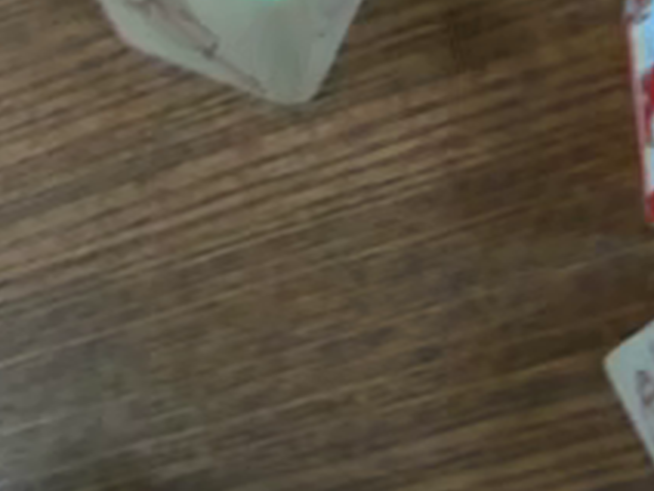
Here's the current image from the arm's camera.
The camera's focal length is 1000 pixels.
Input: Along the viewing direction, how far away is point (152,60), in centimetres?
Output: Point (152,60) sits about 14.4 cm away.
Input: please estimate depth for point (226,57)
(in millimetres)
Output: Maybe 132 mm.
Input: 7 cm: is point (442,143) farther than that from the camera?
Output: yep
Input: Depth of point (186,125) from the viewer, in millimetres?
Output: 141 mm.
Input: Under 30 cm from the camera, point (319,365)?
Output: yep
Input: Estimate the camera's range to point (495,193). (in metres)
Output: Approximately 0.137 m.
